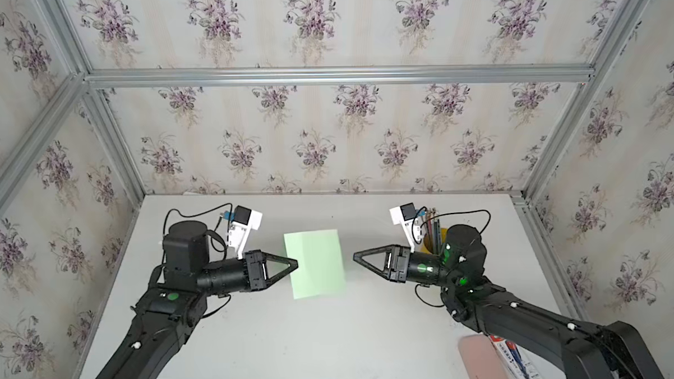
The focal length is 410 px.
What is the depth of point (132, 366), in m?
0.483
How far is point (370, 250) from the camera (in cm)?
75.5
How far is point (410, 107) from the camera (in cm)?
107.0
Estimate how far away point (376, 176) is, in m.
1.239
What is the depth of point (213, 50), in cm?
95.2
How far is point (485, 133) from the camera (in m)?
1.129
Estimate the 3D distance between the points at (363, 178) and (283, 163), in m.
0.245
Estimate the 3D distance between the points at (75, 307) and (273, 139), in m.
0.643
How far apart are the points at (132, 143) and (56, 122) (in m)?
0.304
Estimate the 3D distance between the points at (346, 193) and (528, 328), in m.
0.783
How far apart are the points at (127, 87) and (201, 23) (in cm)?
25.9
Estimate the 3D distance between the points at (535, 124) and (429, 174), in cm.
30.6
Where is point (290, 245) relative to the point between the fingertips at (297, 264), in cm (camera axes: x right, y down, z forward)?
-1.4, -3.5, 1.0
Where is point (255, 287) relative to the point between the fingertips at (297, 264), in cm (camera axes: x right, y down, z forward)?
-6.2, 3.0, -7.9
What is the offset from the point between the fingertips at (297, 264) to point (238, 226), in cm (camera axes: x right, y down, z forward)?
-9.7, -6.8, -3.6
